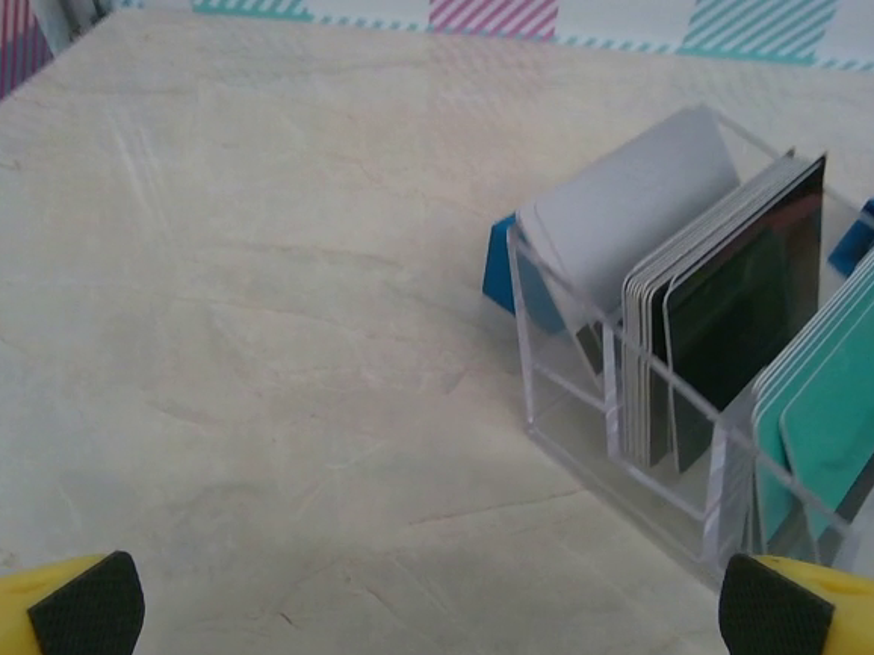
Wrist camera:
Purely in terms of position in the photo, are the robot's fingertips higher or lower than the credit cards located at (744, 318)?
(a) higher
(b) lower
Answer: (b) lower
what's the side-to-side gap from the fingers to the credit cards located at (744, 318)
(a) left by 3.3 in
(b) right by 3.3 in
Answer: (b) right by 3.3 in
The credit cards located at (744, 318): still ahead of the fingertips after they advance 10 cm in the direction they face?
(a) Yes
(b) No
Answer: (b) No
